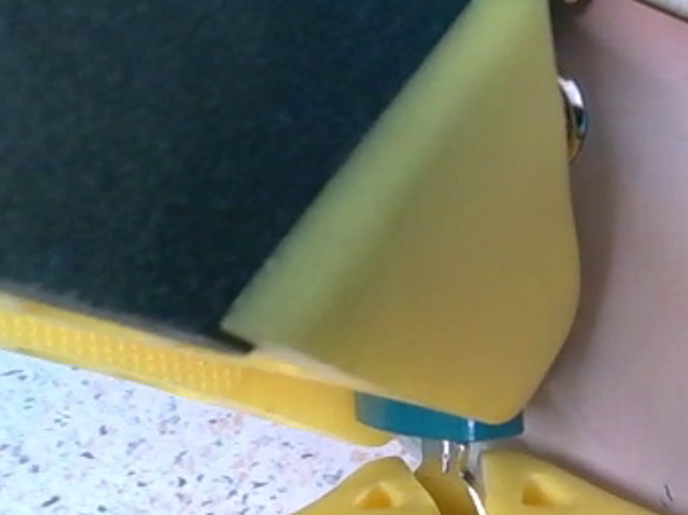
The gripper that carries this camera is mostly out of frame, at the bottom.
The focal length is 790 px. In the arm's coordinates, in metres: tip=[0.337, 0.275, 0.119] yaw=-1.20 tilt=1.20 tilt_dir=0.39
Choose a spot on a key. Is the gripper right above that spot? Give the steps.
Key: at (457, 469)
Spot straight below the gripper: (467, 503)
Gap right in the image ≈ -0.001 m
Gap up in the image ≈ 0.000 m
Image right, in the arm's axes = (cos(yaw), sin(yaw)) = (cos(-1.20), sin(-1.20)) = (0.362, -0.932)
Image up, in the arm's axes = (-sin(yaw), cos(yaw)) = (0.932, 0.362)
Move = gap right · image right + gap up · image up = -0.001 · (0.362, -0.932) + 0.000 · (0.932, 0.362) = (0.000, 0.001) m
New position = tip + move = (0.337, 0.275) + (0.000, 0.001) = (0.337, 0.276) m
Length of the move = √(0.000² + 0.001²) = 0.001 m
Lined up (within 0.02 m)? 0.001 < 0.02, so yes
